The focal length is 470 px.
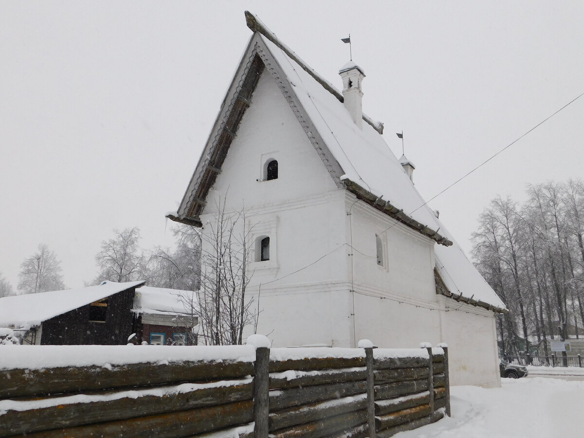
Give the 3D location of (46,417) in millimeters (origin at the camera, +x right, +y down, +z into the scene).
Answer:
(-1636, 1327, 3156)

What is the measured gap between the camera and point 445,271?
60.5ft

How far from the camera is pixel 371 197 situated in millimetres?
12508

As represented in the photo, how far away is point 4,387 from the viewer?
298 cm

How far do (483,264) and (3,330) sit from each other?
120 ft

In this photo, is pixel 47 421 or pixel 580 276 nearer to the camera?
pixel 47 421

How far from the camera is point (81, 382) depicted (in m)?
3.42

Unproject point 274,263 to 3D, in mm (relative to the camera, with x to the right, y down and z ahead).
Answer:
(-478, 1233, 13094)

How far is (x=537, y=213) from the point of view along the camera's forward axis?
41.7 m

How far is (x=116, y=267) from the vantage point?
153 feet

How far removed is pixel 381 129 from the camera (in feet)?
74.2

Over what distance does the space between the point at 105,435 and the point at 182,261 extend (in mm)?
34065

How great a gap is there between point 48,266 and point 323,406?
213 ft

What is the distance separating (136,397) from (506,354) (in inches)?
1705

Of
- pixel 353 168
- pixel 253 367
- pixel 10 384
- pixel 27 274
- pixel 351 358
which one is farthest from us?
pixel 27 274

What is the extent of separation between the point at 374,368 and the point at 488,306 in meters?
14.9

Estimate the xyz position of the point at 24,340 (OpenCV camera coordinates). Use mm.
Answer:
(-10642, 4823, 18781)

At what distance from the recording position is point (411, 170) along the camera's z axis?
2609cm

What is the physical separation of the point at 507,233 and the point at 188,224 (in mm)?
32813

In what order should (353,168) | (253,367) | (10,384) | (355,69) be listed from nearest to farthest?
(10,384), (253,367), (353,168), (355,69)

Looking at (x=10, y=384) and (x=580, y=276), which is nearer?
(x=10, y=384)

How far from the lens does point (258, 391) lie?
500 cm

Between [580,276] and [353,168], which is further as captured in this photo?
[580,276]
